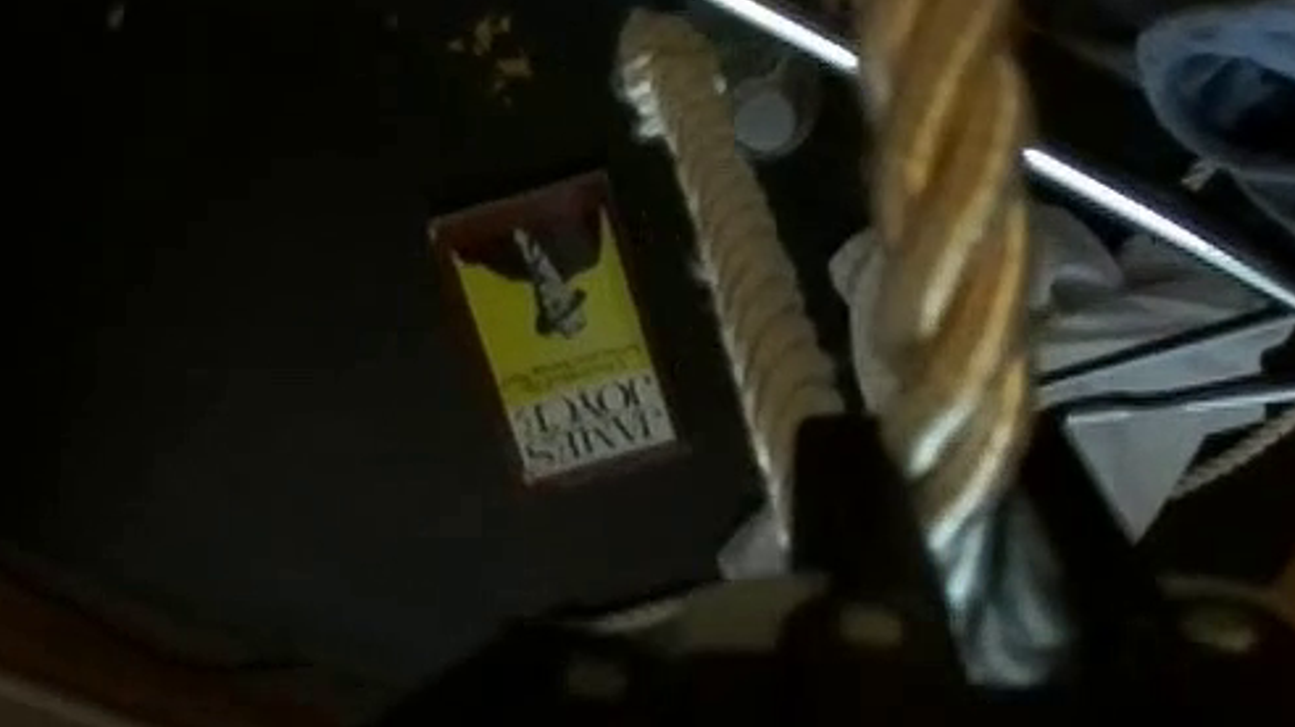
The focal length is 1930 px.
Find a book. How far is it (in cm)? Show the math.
Location: (559, 333)
Opposite edges: (516, 196), (597, 472)
Size in pixels = sqrt((597 - 516)^2 + (472 - 196)^2) = 288 px
True size ≈ 18.1 cm
Distance from the camera = focal length * true size / size in pixels = 1930 * 18.1 / 288 = 121.3 cm
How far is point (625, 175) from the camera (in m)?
1.121
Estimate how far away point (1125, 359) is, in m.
1.097
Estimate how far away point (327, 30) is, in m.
1.086
